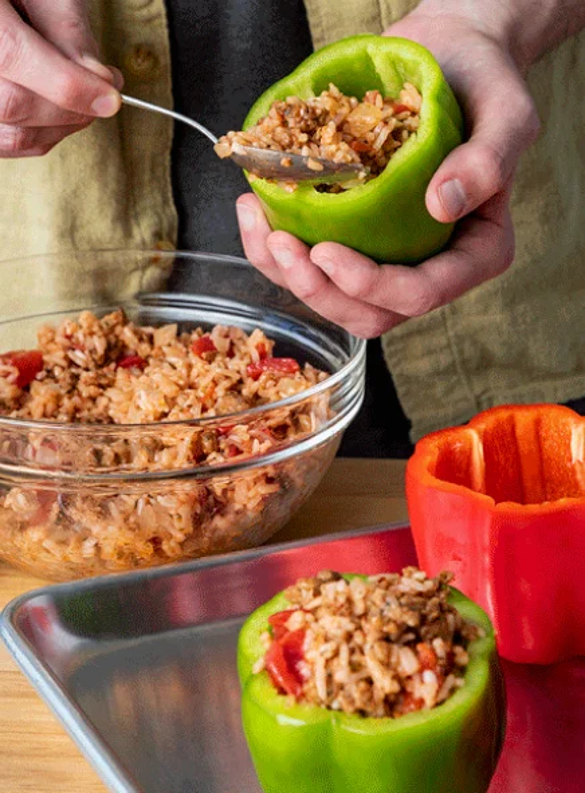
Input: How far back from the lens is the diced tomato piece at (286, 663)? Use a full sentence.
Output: From the lens, the diced tomato piece at (286, 663) is about 69.5 cm away.
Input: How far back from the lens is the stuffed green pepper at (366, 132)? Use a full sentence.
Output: From the lens, the stuffed green pepper at (366, 132) is about 81.6 cm away.
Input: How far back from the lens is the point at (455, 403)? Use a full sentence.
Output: From the lens, the point at (455, 403) is about 110.4 cm away.
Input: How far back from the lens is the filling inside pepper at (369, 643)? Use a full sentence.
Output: From the lens, the filling inside pepper at (369, 643) is about 68.0 cm away.
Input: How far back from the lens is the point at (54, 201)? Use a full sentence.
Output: From the lens, the point at (54, 201) is about 103.7 cm away.
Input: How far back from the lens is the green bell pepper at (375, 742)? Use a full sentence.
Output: From the lens, the green bell pepper at (375, 742) is about 67.3 cm away.
